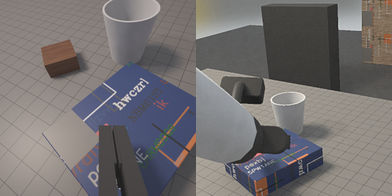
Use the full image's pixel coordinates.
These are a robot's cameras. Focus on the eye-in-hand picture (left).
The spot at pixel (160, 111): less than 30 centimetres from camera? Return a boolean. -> true
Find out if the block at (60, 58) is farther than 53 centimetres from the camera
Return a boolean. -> false
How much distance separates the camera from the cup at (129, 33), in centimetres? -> approx. 18 centimetres
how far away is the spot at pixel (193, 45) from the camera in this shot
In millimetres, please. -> approx. 257 millimetres
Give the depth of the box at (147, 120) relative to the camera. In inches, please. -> approx. 6 inches
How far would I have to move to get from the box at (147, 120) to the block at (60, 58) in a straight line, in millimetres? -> approx. 160 millimetres
